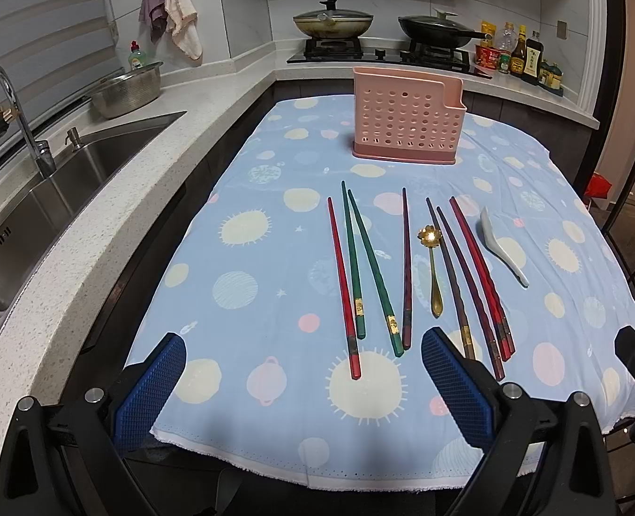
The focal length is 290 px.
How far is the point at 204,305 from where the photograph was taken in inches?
10.92

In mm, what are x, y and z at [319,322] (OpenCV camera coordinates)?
(2, 60, 261)

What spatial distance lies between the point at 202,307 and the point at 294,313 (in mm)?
94

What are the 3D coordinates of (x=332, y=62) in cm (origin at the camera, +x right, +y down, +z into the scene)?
(6.1, -66.5, 82.1)

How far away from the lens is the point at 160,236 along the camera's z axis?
1.143 feet

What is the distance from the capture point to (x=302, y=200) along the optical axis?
0.383 metres

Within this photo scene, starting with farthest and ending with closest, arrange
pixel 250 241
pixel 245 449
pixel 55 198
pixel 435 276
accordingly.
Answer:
pixel 55 198 > pixel 250 241 > pixel 435 276 > pixel 245 449

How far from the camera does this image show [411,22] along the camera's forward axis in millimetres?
786

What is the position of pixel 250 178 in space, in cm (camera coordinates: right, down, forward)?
(-10.2, -12.3, 42.5)

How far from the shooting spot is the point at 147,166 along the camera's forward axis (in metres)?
0.364

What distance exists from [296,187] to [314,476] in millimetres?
353

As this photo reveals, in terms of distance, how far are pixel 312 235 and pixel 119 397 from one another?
0.288 metres

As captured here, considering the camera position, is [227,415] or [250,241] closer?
[227,415]

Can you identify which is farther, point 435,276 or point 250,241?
point 250,241

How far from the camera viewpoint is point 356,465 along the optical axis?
0.174 metres

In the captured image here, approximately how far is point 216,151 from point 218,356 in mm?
422

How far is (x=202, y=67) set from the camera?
0.765 m

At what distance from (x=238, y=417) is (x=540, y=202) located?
20.60 inches

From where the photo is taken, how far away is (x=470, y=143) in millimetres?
502

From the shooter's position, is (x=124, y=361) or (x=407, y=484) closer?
(x=407, y=484)

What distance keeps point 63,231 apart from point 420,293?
0.445 m

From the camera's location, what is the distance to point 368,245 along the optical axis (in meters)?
0.322

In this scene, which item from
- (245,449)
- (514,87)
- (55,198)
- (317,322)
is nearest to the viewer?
(245,449)
